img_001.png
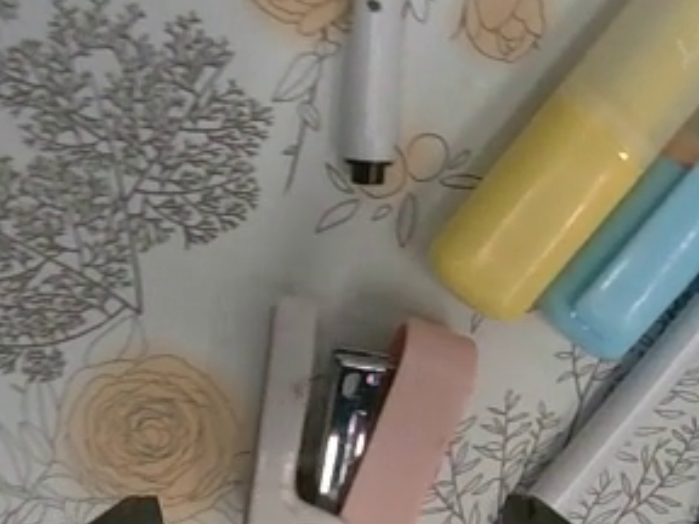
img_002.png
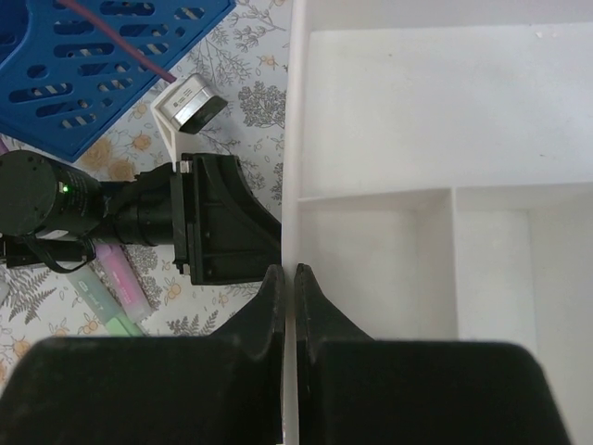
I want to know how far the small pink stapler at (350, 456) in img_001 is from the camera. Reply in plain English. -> Relative to the camera, the small pink stapler at (350, 456) in img_001 sits at a depth of 19.1 cm.
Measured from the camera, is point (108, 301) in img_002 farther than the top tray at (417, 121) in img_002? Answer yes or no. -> Yes
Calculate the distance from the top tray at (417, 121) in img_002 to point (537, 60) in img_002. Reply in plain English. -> The distance from the top tray at (417, 121) in img_002 to point (537, 60) in img_002 is 7.5 cm.
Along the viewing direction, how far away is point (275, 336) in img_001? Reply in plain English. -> The camera depth at point (275, 336) in img_001 is 18.6 cm.
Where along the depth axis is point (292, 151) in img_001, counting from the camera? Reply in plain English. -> The depth of point (292, 151) in img_001 is 20.1 cm.
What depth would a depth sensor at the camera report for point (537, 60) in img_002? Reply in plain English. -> Point (537, 60) in img_002 sits 18.9 cm from the camera.
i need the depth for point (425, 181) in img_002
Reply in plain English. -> Point (425, 181) in img_002 is at a depth of 17.7 cm.
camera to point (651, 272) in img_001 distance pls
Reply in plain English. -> Point (651, 272) in img_001 is at a depth of 19.2 cm.
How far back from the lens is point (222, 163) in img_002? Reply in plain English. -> The z-distance from the camera to point (222, 163) in img_002 is 33.2 cm.
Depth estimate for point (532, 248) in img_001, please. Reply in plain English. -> Along the camera's viewing axis, point (532, 248) in img_001 is 18.9 cm out.
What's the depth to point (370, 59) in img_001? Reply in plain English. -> The camera is separated from point (370, 59) in img_001 by 19.3 cm.
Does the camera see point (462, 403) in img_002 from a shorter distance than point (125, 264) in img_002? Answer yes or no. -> Yes
